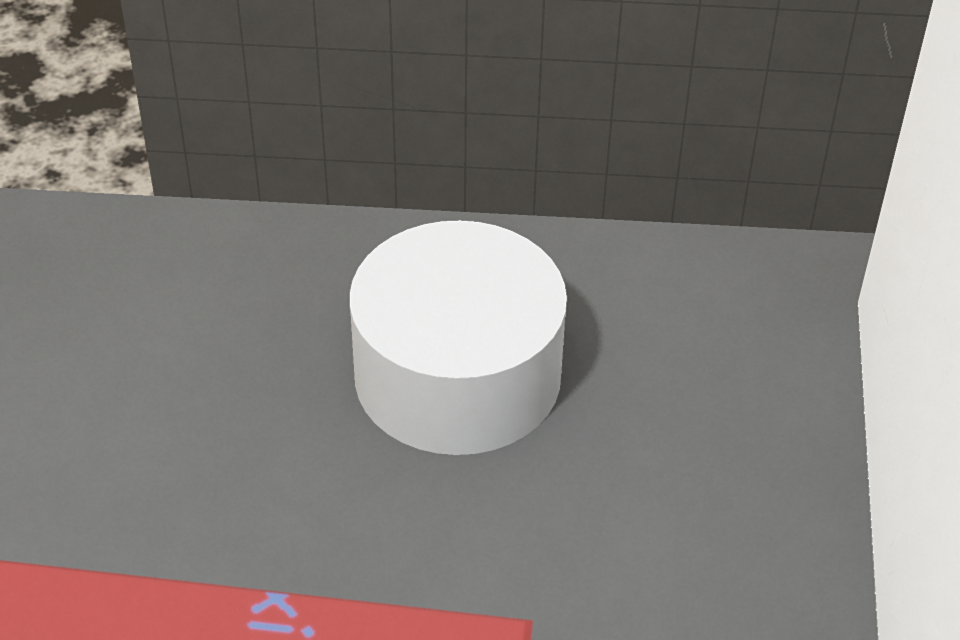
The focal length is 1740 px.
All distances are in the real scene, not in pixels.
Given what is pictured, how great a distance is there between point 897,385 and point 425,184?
55.1 centimetres

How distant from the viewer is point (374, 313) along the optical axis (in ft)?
1.003

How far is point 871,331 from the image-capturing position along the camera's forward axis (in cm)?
31.9

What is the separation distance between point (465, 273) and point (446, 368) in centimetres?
2.3

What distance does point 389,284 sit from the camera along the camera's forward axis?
0.310 m

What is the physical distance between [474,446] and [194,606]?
0.410ft

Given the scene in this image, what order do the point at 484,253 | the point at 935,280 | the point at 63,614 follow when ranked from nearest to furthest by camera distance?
the point at 63,614, the point at 935,280, the point at 484,253

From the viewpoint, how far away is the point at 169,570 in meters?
0.294

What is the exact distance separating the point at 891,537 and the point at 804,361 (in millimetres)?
53

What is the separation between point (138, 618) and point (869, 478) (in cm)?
16.0

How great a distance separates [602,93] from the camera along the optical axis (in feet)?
2.554

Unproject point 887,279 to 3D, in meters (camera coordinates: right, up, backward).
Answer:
(0.072, 0.007, -0.307)

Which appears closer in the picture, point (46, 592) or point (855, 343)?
point (46, 592)

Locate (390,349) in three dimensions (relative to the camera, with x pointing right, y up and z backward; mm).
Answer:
(-15, -5, -300)

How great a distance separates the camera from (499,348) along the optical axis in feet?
0.986

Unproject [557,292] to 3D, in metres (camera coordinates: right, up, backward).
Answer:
(0.014, 0.005, -0.310)

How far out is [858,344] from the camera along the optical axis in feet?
1.084

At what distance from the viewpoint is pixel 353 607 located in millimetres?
189

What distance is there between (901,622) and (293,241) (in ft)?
0.471

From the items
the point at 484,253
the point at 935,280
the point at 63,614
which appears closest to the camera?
the point at 63,614

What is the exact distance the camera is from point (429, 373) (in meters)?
0.296

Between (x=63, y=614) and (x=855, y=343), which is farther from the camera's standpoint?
(x=855, y=343)

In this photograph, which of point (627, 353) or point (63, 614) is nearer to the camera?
point (63, 614)
